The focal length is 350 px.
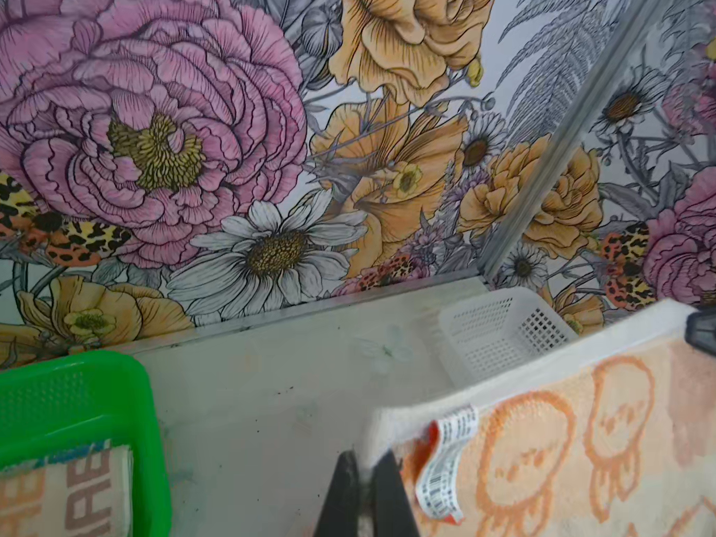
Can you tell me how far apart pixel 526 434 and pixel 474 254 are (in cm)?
79.7

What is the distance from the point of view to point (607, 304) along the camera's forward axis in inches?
27.15

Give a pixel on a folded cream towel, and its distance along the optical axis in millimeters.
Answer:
[14, 517], 372 millimeters

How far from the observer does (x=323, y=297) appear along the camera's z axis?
73.8 centimetres

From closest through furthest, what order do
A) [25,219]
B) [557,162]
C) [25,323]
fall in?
[25,219] → [25,323] → [557,162]

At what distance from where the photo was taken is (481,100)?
0.571 metres

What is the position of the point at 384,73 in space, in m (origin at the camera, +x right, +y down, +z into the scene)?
(0.036, -0.245, 0.474)

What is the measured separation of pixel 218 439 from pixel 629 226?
77.3 centimetres

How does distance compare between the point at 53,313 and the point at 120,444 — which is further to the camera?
the point at 53,313

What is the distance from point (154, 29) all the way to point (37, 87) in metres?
0.119

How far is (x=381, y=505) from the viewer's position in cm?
7.3

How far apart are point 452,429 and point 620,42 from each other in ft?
2.508

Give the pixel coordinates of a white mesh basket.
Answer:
(495,334)

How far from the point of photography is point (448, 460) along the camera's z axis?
10.9 cm

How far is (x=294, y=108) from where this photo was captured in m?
0.455

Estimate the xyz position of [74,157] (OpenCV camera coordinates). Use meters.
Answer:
(-0.306, -0.112, 0.389)

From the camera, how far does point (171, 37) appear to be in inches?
14.09

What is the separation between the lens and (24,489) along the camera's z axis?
38.7 centimetres

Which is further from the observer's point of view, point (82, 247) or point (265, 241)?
point (265, 241)
